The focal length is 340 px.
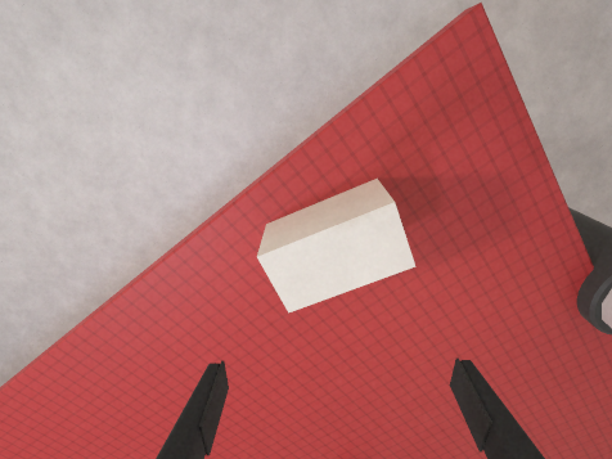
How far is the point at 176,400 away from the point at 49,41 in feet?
3.41

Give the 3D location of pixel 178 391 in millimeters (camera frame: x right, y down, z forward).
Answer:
(-141, 184, 369)

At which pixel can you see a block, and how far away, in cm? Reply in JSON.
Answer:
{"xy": [334, 246], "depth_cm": 23.2}

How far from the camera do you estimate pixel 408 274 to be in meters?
0.31

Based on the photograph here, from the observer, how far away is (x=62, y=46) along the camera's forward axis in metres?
0.97

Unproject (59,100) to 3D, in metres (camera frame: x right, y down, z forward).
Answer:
(-0.685, -0.349, 1.020)

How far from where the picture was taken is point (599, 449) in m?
0.41

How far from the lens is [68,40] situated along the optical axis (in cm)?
96.5

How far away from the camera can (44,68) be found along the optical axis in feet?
3.25

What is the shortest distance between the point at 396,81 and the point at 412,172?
69 millimetres

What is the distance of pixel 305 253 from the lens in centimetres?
23.5

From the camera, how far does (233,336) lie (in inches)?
13.38

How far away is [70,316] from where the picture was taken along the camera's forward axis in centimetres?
130.1
